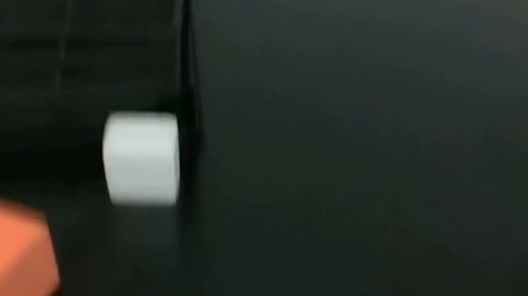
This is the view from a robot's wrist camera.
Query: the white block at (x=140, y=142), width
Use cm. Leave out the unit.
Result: 3.8
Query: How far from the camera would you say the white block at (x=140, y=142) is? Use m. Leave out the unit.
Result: 0.363
